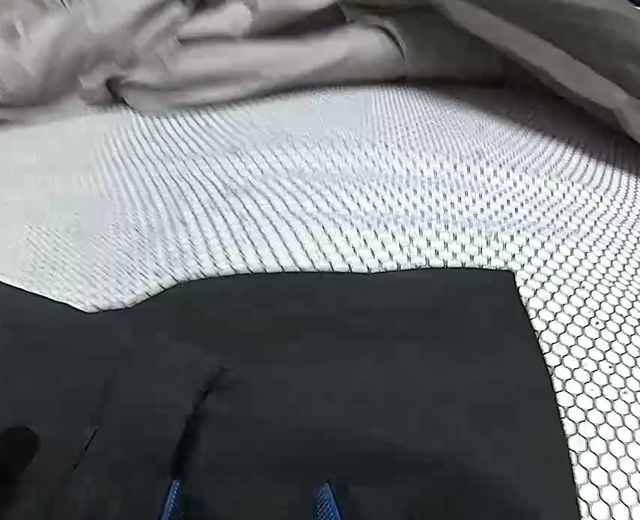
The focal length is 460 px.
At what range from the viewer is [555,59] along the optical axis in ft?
1.408

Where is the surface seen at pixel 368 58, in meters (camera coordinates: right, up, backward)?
(0.071, 0.263, -0.562)

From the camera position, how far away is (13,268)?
310mm

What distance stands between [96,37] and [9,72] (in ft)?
0.585

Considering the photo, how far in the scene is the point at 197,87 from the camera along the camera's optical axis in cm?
57.4

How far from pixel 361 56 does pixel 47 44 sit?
0.469 meters

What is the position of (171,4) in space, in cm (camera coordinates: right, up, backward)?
(-18.3, 37.4, -56.3)

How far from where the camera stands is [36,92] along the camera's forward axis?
0.620 metres

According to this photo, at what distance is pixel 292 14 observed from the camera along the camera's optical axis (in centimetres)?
54.9

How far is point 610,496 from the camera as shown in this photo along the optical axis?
0.165 m

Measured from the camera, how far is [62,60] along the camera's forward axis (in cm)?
59.2

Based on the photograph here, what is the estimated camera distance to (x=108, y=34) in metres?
0.571

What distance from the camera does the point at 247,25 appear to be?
55.5cm

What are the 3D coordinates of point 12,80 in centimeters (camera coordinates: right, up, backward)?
(-47.2, 33.0, -60.2)

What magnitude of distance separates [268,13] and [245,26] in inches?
1.37
